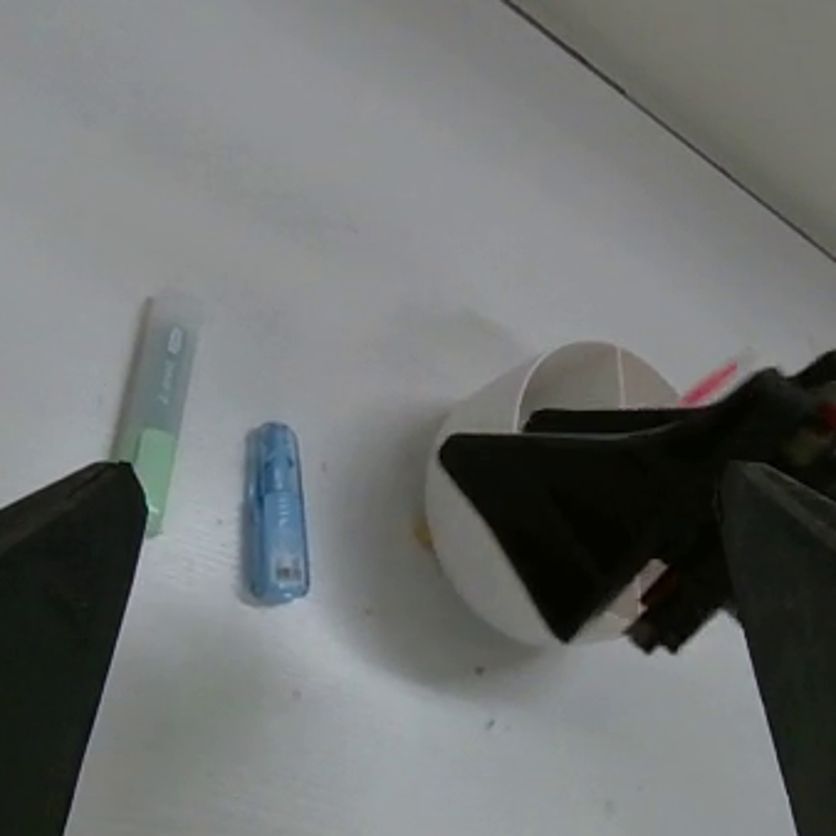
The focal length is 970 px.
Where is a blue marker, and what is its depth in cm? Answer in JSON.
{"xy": [275, 508], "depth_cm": 44.2}
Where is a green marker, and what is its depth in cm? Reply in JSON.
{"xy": [154, 404], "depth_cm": 42.4}
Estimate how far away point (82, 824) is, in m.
0.359
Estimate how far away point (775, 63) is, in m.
0.770
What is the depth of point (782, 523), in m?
0.123
